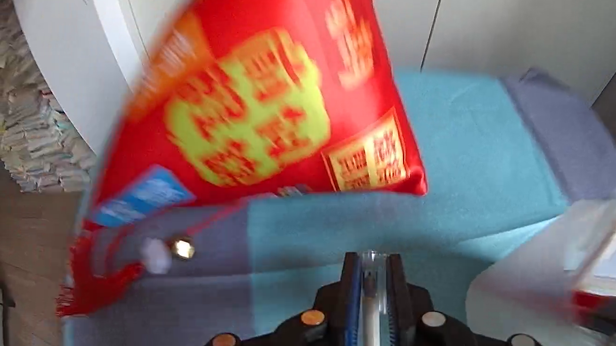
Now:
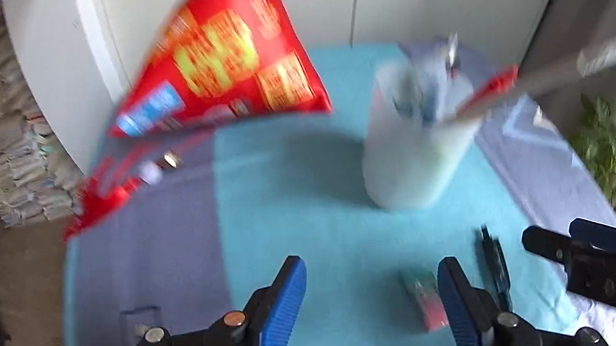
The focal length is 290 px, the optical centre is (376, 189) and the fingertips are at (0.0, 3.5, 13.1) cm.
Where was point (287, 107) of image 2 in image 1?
[363, 189]
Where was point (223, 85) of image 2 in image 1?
[260, 170]
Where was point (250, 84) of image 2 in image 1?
[311, 167]
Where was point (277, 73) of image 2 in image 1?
[360, 148]
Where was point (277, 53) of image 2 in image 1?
[363, 114]
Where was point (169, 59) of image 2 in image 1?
[160, 118]
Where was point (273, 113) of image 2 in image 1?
[339, 193]
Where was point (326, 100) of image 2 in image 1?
[423, 181]
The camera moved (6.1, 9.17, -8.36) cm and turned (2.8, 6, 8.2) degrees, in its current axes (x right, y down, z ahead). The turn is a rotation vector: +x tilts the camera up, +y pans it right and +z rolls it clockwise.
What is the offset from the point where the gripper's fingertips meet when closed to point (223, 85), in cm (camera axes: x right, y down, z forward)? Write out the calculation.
Match in image 1: (260, 170)
Lens distortion: too large to triangulate
Depth by eye: about 20.5 cm
Right of the camera: about -12.8 cm
Down from the camera: about -8.6 cm
Offset = (right, down, depth) - fingertips = (-12.8, -8.6, 20.5) - (0.0, 3.5, 13.1) = (-12.8, -12.1, 7.4) cm
Is that point where the fingertips would close? no
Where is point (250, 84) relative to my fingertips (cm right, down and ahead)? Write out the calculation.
Match in image 1: (311, 167)
Lens distortion: too large to triangulate
Depth by eye: about 22.0 cm
Right of the camera: about -10.9 cm
Down from the camera: about -9.0 cm
Offset = (right, down, depth) - fingertips = (-10.9, -9.0, 22.0) - (0.0, 3.5, 13.1) = (-10.9, -12.5, 8.9) cm
Is that point where the fingertips would close? no
